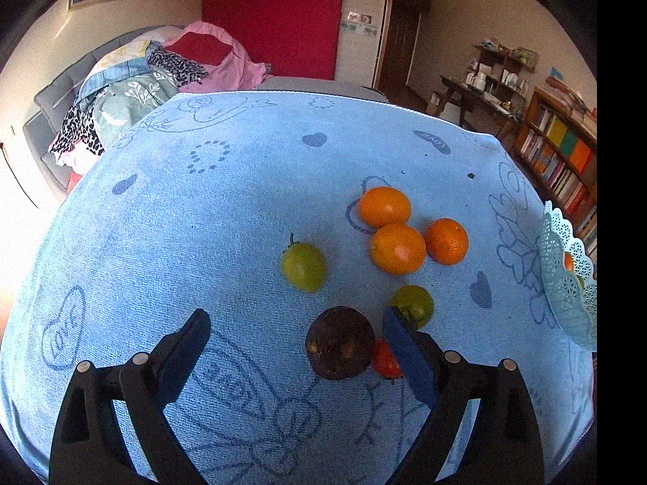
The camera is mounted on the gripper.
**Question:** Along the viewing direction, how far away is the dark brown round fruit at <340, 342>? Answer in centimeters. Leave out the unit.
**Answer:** 10.9

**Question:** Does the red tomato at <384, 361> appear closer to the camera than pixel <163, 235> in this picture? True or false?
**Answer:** true

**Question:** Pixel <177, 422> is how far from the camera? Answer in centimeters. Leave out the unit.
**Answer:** 9.1

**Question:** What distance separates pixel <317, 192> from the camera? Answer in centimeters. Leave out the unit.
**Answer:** 20.7

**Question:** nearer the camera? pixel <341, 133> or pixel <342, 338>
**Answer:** pixel <342, 338>

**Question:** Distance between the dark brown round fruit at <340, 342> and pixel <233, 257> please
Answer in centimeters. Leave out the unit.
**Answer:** 9.4

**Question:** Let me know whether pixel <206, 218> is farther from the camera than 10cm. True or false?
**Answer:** true

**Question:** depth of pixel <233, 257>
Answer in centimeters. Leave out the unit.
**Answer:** 16.1

